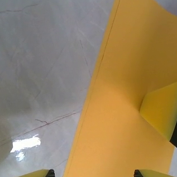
<question>What is the depth value of the paper located at (139, 74)?</question>
<answer>6.0 inches</answer>
<question>What is the depth value of the spot at (135, 57)?</question>
<answer>5.7 inches</answer>
<question>What is the depth value of the spot at (56, 94)?</question>
<answer>4.3 inches</answer>
